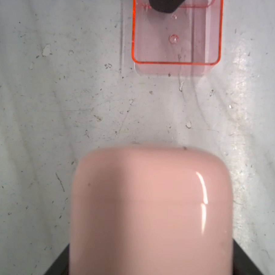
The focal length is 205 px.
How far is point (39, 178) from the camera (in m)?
0.14
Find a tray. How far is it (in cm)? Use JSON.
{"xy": [177, 44], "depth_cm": 14.1}
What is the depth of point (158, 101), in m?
0.14
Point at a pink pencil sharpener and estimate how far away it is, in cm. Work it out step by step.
Pixel: (151, 214)
Opposite edges: (70, 223), (232, 223)
Size in pixels = 232 - 70 = 162 px
Actual size ≈ 4.9 cm
Depth = focal length * actual size / size in pixels = 205 * 4.9 / 162 = 6.2 cm
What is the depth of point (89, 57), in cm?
14.4
